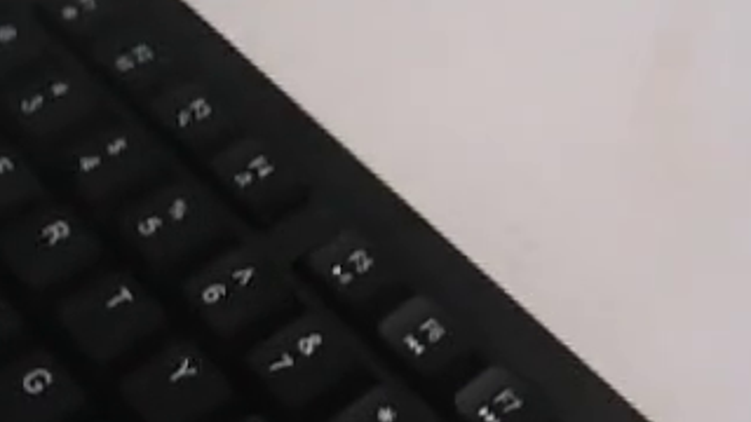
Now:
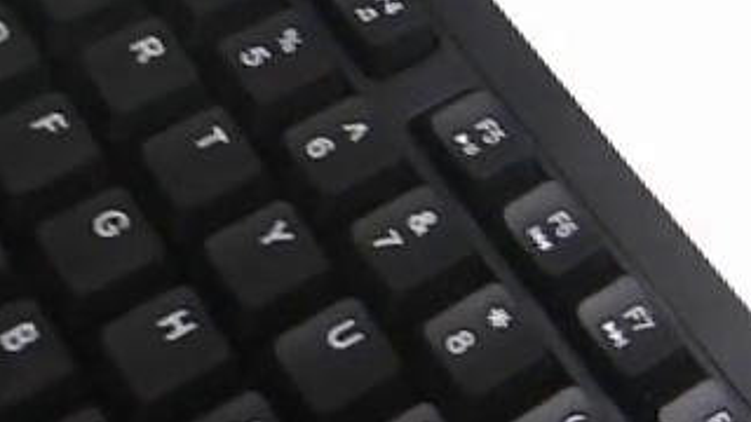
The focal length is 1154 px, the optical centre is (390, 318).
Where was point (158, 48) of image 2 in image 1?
[65, 230]
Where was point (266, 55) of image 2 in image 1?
[159, 223]
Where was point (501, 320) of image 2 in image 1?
[387, 416]
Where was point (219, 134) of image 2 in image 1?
[125, 293]
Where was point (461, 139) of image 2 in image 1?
[336, 271]
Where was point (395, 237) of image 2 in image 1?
[287, 360]
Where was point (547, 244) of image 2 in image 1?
[421, 349]
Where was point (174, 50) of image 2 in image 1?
[79, 230]
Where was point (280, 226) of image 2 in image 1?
[185, 362]
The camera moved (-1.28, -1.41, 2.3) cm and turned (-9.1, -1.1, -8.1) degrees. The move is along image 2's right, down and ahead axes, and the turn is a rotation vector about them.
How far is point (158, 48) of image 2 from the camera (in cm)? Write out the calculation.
Match in image 1: (65, 230)
Lens distortion: small
With the camera's turn undone = (65, 230) rotated by (9.1, 1.1, 8.1) degrees = (109, -2)
Parallax in y = -2 - 48 = -50 px
Pixels from centre = -2 - 318 = -320 px
Depth = (focal length * move down - pixels from centre * move ahead) / parallax = (1154 * (-1.41) - (-320) * 2.3) / (-50) = (-1627.14 - (-736)) / (-50) = -891.14 / (-50) = 17.8 cm
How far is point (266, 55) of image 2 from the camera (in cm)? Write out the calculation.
Match in image 1: (159, 223)
Lens distortion: small
With the camera's turn undone = (159, 223) rotated by (9.1, 1.1, 8.1) degrees = (205, 4)
Parallax in x = 205 - 266 = -61 px
Pixels from centre = 205 - 390 = -185 px
Depth = (focal length * move right - pixels from centre * move ahead) / parallax = (1154 * (-1.28) - (-185) * 2.3) / (-61) = (-1477.12 - (-425.5)) / (-61) = -1051.62 / (-61) = 17.2 cm
